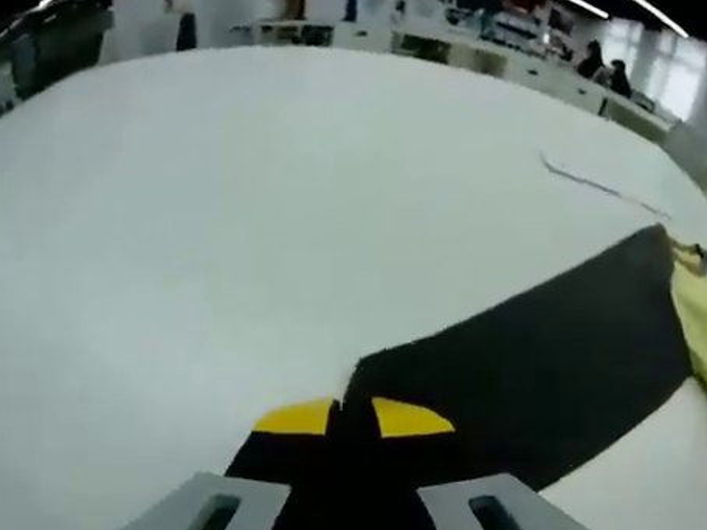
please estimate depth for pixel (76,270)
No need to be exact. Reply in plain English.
The camera is separated from pixel (76,270) by 0.18m.

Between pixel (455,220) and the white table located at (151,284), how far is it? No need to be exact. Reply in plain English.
From the white table located at (151,284) to pixel (455,220) it is 0.23m.

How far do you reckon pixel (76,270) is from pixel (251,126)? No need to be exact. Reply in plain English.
The straight-line distance between pixel (76,270) and pixel (251,126) is 0.26m.

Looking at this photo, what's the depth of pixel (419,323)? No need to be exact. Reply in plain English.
From where the picture was taken, pixel (419,323) is about 0.18m away.

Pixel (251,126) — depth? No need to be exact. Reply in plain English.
Pixel (251,126) lies at roughly 0.36m from the camera.

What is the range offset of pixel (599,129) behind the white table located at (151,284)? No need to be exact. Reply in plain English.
Along the viewing axis, pixel (599,129) lies beyond the white table located at (151,284) by 0.43m.

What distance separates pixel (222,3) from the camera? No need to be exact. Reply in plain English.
The range from the camera to pixel (222,3) is 1.73m.

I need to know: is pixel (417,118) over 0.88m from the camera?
nope

